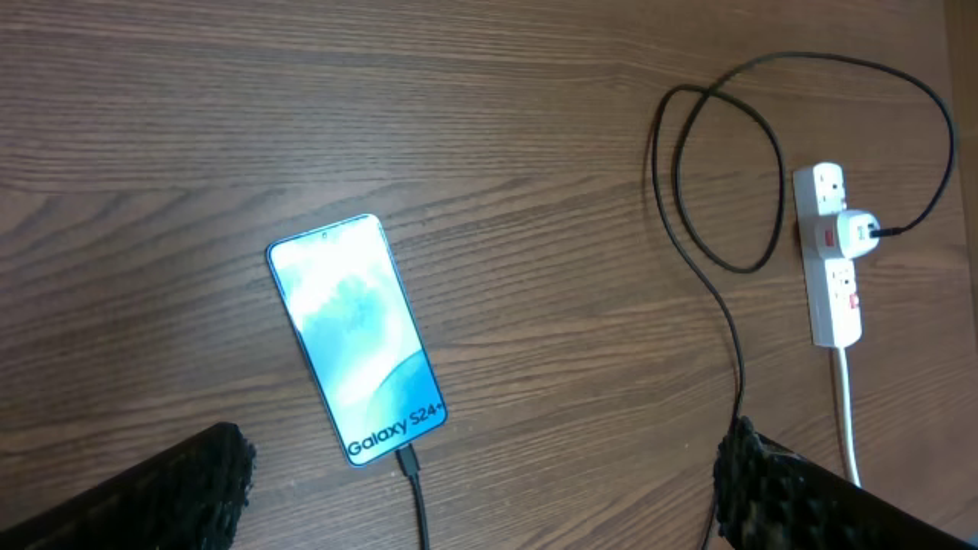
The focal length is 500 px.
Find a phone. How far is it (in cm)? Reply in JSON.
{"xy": [338, 280], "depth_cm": 32.6}
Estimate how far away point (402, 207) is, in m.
0.36
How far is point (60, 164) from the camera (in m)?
0.27
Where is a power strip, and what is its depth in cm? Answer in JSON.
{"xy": [819, 182], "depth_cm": 54.0}
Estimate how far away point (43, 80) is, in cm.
26.9
